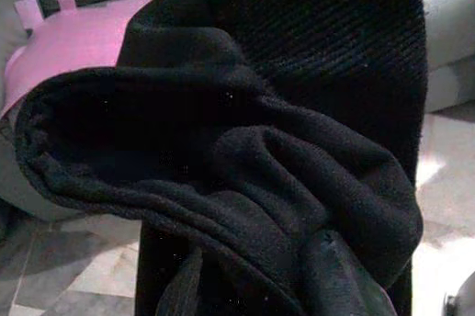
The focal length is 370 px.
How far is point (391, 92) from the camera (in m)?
0.087
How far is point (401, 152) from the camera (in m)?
0.096
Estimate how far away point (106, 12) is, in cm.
89.2
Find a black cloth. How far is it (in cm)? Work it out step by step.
Location: (252, 125)
Endpoints: (18, 162), (415, 162)
Size in pixels = 415 − 18 = 397 px
True size ≈ 9.2 cm
Depth = focal length × true size ÷ size in pixels = 370 × 9.2 ÷ 397 = 8.6 cm
